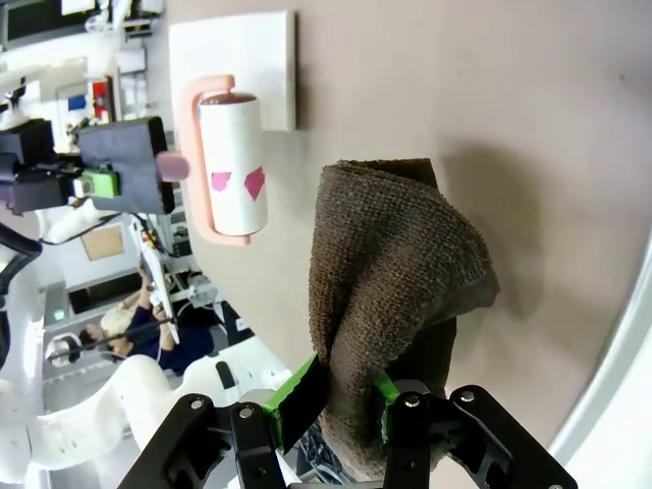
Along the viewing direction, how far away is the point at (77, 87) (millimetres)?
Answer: 4093 mm
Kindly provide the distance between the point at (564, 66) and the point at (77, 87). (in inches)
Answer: 230.3 in
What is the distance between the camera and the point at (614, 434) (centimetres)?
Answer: 13.8 cm
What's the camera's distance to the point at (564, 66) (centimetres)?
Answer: 12.8 cm
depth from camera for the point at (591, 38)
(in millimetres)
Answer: 112 mm
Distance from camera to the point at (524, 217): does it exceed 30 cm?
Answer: No
